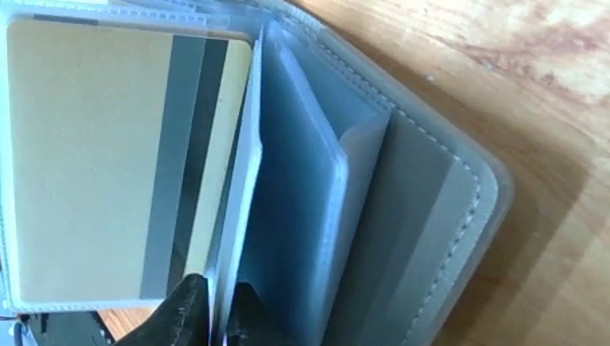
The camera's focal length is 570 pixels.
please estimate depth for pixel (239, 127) 126 millimetres
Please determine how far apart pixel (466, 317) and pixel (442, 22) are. 56 millimetres
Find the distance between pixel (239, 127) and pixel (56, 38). 41 millimetres
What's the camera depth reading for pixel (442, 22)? 109 millimetres
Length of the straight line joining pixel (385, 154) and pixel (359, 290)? 29 millimetres
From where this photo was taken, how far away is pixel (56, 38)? 106 millimetres
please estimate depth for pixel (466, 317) 113 millimetres
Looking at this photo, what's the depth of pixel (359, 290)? 120 millimetres
